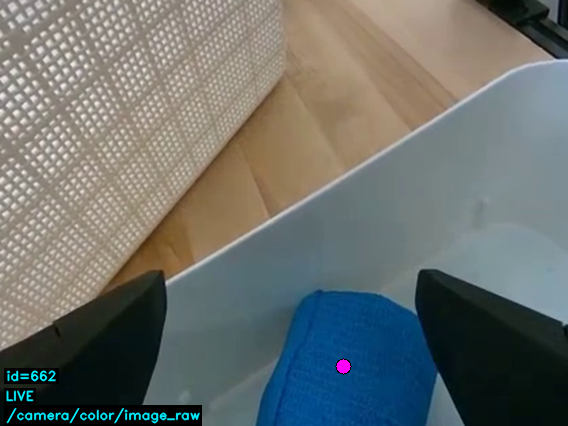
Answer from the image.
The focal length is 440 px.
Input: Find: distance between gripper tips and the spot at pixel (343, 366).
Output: 4.2 centimetres
